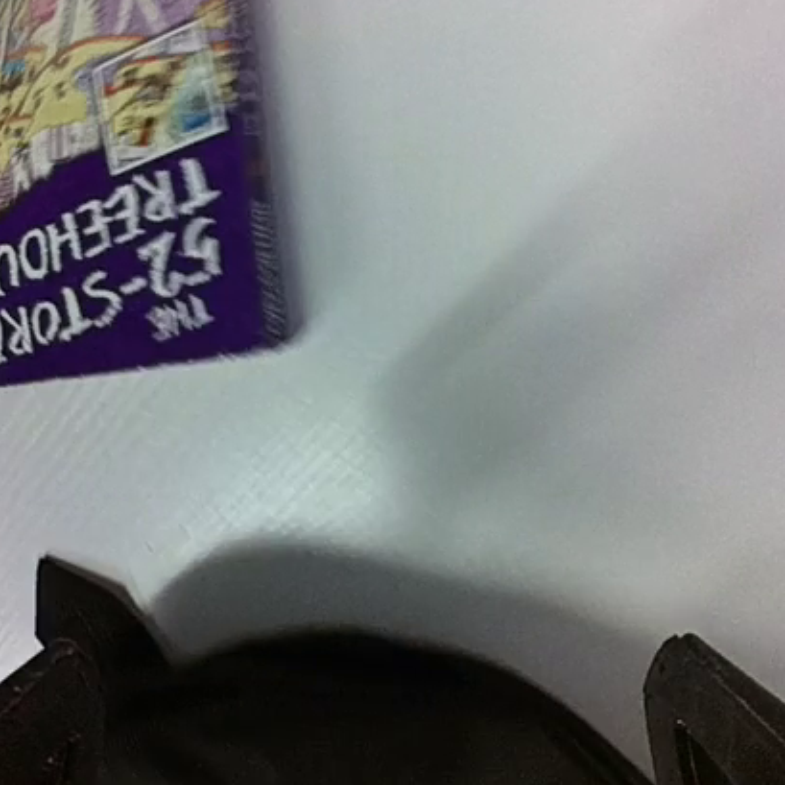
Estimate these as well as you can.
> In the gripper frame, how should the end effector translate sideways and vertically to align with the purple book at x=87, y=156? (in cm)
left 9.4 cm, then up 5.8 cm
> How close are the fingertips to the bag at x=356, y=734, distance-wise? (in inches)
3.6 in
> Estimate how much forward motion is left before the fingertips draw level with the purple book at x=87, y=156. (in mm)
135 mm
